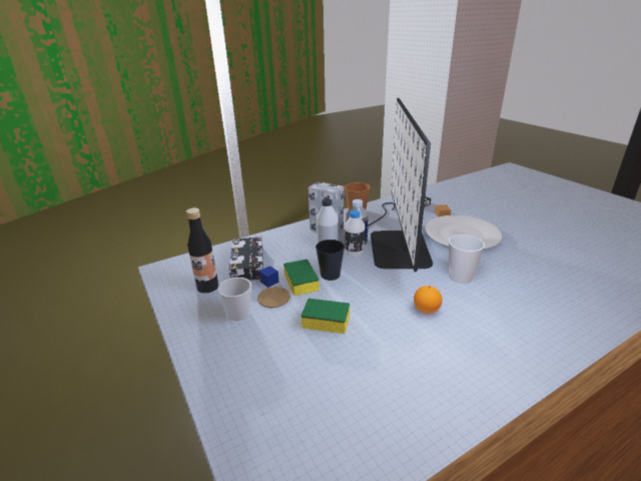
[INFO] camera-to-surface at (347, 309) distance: 95 centimetres
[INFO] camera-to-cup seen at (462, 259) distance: 105 centimetres
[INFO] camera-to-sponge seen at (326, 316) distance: 93 centimetres
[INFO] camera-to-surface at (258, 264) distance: 113 centimetres
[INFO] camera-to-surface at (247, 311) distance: 99 centimetres
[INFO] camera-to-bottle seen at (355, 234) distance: 120 centimetres
